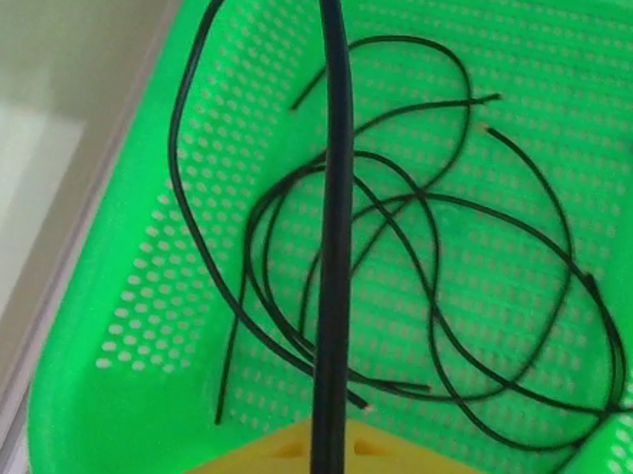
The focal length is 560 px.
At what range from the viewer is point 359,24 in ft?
1.074

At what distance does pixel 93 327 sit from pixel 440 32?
242 mm

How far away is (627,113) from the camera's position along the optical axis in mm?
298

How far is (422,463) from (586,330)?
0.236 meters

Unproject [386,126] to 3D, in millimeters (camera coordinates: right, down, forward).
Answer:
(39, -61, 313)

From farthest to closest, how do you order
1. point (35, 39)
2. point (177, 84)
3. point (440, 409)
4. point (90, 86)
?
point (90, 86) → point (35, 39) → point (440, 409) → point (177, 84)

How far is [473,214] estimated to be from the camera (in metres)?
0.296

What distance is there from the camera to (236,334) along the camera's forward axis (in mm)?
301

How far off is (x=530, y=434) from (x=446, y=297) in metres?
0.077

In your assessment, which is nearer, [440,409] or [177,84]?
[177,84]

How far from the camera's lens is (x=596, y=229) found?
0.287 meters

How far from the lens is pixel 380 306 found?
293mm

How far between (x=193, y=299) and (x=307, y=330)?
6.1 centimetres

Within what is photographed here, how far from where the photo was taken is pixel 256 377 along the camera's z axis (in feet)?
0.970

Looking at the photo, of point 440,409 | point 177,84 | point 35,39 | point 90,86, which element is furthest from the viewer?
point 90,86

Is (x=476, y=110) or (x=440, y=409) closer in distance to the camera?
(x=440, y=409)

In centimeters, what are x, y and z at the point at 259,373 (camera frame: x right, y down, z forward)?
(-3.0, 7.2, 29.6)

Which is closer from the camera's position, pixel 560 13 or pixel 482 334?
pixel 482 334

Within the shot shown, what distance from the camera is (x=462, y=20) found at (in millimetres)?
320

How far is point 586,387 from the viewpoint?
0.271m

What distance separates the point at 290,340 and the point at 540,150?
166mm

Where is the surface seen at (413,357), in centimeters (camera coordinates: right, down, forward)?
(4.9, 6.1, 28.5)

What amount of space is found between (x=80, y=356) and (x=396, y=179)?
179mm
